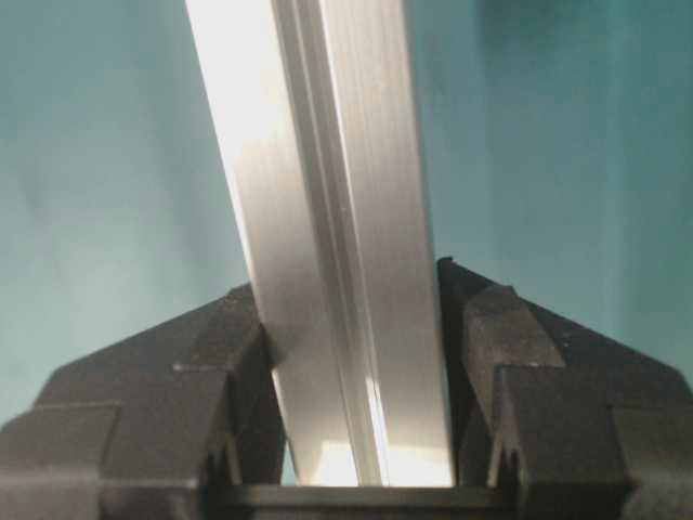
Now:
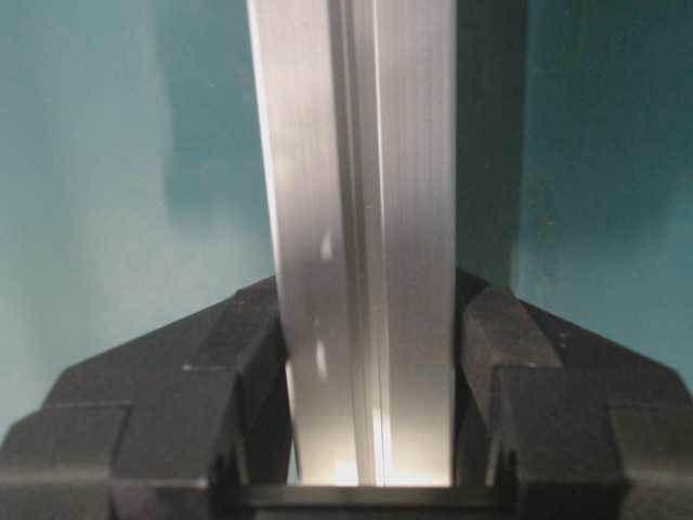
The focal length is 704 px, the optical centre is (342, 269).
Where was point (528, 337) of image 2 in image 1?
on the gripper
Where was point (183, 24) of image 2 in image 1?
out of view
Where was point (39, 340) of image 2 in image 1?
[157, 154]
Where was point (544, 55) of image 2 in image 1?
out of view
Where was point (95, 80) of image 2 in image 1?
out of view
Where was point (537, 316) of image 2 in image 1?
on the gripper
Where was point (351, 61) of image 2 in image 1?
out of view
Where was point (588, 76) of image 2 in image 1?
out of view
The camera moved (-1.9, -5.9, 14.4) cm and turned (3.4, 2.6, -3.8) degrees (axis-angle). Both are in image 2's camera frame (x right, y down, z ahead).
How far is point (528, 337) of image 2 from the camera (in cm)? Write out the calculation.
Same point in image 1: it moves with the camera, so can't triangulate
Estimated depth ≈ 10.4 cm
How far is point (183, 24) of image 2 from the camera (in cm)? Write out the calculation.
Same point in image 1: out of view, so can't triangulate
Estimated depth ≈ 15.3 cm
